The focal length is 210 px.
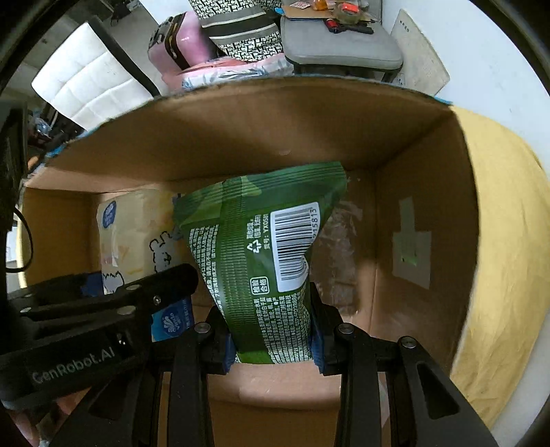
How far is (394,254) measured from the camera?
0.388 ft

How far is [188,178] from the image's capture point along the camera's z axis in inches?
6.34

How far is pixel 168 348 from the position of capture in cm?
6.5

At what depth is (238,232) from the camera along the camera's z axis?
0.08 meters

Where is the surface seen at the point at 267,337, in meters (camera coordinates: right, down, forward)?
(-0.002, 0.041, 0.076)

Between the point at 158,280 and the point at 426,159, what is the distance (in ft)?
0.46

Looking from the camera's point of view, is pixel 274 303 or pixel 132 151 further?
pixel 132 151

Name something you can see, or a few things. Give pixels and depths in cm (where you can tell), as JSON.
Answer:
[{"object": "white padded chair", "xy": [86, 89]}, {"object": "box", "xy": [275, 127], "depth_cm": 8.6}, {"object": "yellow tablecloth", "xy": [505, 240]}, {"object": "green snack bag", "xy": [261, 248], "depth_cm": 7.3}, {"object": "pink suitcase", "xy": [179, 45]}, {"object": "tissue pack", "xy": [134, 234], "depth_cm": 9.4}]

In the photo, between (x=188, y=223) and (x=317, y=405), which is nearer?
(x=188, y=223)

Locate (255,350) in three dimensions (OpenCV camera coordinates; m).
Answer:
(-0.007, 0.049, 0.079)

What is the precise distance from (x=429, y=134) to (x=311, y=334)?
0.11 metres

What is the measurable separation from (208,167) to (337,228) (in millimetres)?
103

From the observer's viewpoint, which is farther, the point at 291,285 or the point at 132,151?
the point at 132,151

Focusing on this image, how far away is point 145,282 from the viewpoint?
0.08 metres

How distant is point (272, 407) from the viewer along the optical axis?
0.16m

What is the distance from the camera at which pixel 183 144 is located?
99 millimetres

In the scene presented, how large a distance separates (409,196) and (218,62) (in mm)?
797

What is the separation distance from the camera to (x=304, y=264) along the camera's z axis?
0.241ft
